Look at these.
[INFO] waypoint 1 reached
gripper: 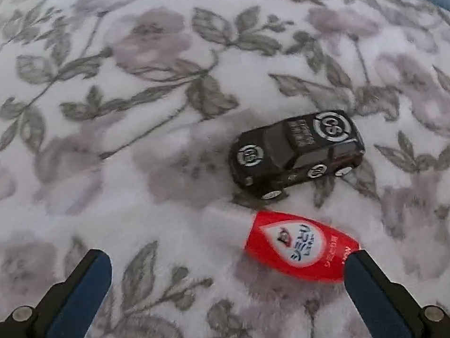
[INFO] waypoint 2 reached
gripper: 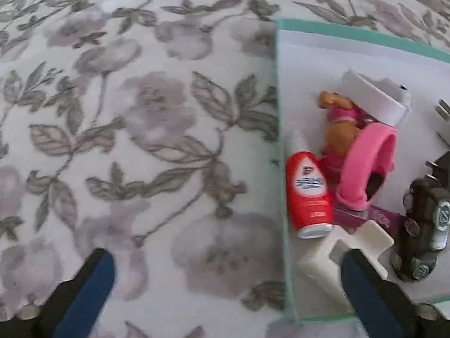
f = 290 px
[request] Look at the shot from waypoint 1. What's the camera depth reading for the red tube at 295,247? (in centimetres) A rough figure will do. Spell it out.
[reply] Twelve centimetres.
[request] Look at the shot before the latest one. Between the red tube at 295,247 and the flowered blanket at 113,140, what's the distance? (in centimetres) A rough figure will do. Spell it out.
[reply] Twelve centimetres.
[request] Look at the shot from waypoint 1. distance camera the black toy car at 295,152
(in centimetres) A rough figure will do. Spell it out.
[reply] Thirteen centimetres.
